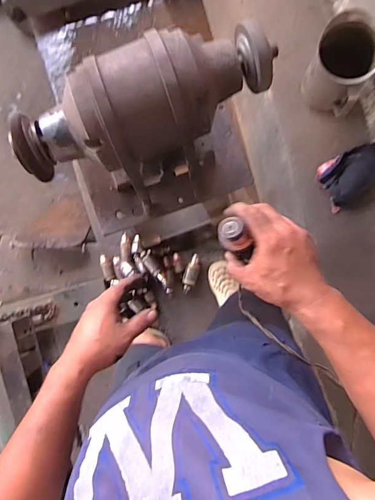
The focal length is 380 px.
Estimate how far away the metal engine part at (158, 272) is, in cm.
144.4
